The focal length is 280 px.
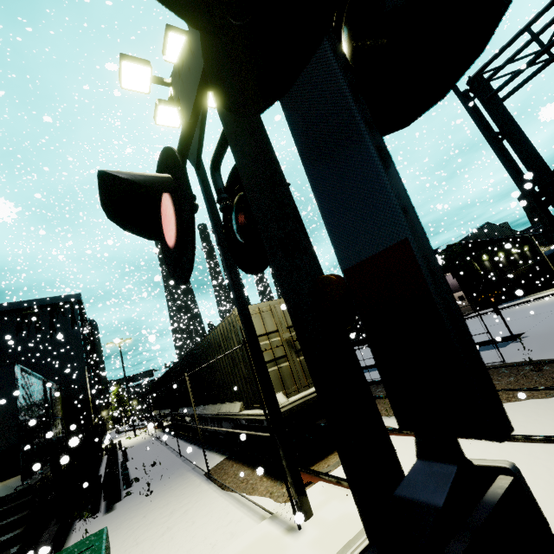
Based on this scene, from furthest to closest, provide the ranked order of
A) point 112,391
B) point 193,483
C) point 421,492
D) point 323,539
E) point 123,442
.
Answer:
point 112,391 → point 123,442 → point 193,483 → point 323,539 → point 421,492

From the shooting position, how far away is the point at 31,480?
9086 millimetres

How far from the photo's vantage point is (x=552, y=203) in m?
7.99

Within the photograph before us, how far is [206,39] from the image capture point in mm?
911

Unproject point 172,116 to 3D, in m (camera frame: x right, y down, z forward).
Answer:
(-2.94, -4.53, 7.82)

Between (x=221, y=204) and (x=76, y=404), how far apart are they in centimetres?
3399

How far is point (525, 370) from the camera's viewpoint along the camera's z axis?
295 inches

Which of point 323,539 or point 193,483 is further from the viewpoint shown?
point 193,483

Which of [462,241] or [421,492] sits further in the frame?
[462,241]

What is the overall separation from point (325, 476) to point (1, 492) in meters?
10.9

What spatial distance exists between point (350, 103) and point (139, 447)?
2536cm

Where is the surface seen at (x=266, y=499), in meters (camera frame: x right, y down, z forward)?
(-0.23, 4.74, 5.89)

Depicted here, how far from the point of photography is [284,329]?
314 inches

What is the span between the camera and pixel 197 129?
1982mm

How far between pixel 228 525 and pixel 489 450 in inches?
195

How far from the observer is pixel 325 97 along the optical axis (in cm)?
81

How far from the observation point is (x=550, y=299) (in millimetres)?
22219

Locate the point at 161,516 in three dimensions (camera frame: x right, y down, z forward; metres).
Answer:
(-2.90, 6.00, 6.94)

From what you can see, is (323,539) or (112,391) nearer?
(323,539)

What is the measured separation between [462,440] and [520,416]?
1.26 m

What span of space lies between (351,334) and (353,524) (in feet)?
11.8

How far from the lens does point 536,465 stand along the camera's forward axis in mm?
3846

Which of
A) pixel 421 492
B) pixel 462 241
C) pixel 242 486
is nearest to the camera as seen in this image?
pixel 421 492
